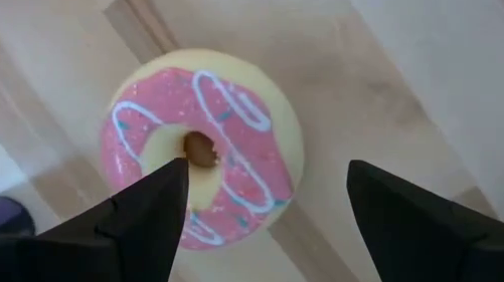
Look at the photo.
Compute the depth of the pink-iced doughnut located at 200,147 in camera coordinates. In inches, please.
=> 5.4 in
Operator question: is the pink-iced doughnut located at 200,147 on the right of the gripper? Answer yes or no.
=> No
